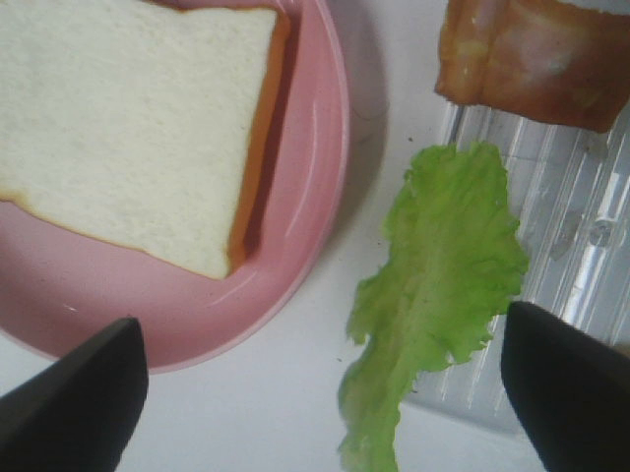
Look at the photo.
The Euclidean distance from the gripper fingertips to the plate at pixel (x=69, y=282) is 16.7cm.
